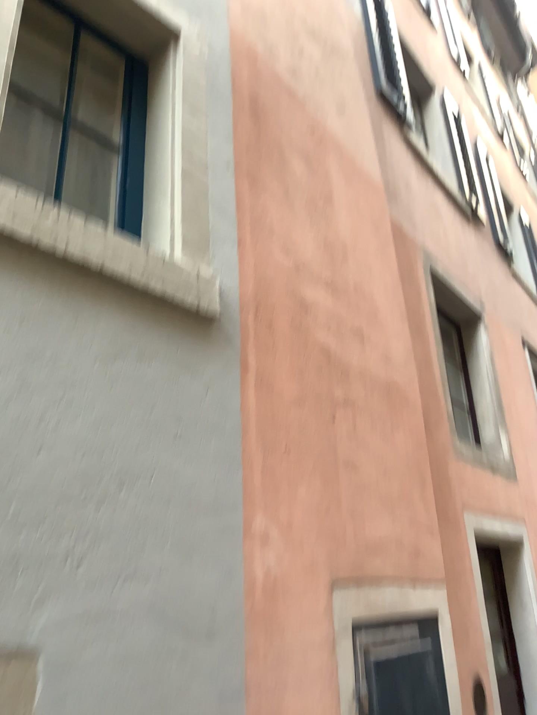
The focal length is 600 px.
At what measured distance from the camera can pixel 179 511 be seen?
1.58m

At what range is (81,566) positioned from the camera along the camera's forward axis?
1.33 m

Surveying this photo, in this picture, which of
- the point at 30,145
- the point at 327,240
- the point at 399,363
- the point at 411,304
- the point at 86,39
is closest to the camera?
the point at 30,145

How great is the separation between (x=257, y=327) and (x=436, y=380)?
6.03ft

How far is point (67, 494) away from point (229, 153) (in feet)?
4.66

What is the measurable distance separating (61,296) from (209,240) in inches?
24.8

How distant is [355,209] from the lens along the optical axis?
10.2ft

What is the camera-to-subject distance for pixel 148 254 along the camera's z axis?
5.75 ft

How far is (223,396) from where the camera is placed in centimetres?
183

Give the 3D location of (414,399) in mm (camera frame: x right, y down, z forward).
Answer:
(725, 221, 3018)

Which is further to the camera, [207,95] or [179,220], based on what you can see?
[207,95]

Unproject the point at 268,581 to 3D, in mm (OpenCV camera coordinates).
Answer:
(-3, 658, 1750)

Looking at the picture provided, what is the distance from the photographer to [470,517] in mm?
3760

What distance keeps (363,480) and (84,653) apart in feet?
4.31

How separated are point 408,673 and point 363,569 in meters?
0.43

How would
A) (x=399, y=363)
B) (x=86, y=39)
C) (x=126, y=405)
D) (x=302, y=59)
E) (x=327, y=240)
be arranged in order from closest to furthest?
(x=126, y=405) → (x=86, y=39) → (x=327, y=240) → (x=399, y=363) → (x=302, y=59)

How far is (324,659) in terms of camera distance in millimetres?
1841

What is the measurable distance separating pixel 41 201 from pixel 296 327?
0.98 meters

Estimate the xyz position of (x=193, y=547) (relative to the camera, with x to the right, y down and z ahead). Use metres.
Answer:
(-0.20, 0.51, 1.58)

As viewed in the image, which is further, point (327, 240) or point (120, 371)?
point (327, 240)

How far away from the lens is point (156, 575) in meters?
1.47

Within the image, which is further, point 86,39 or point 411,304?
point 411,304

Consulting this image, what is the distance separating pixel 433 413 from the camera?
331 cm
